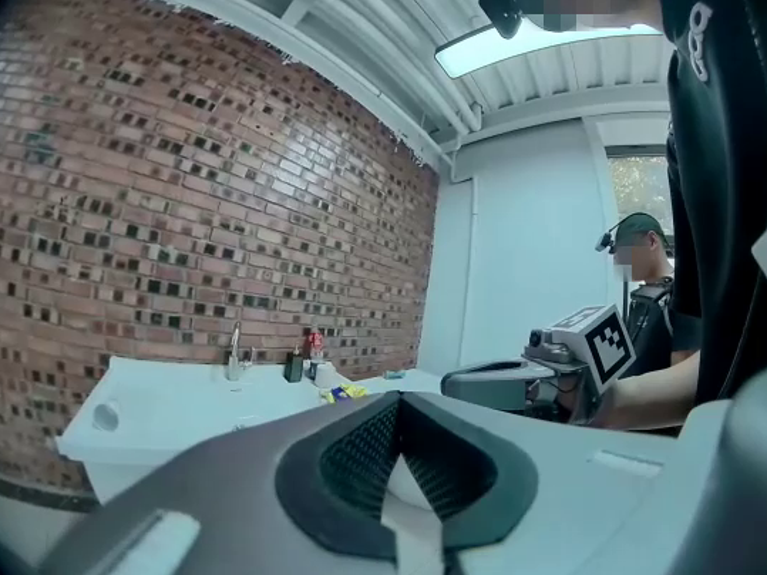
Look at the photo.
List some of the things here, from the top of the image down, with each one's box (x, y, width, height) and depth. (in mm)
1. metal faucet: [225, 320, 30, 61], 718 mm
2. red bottle: [306, 327, 17, 33], 995 mm
3. dark soap bottle: [285, 347, 18, 36], 891 mm

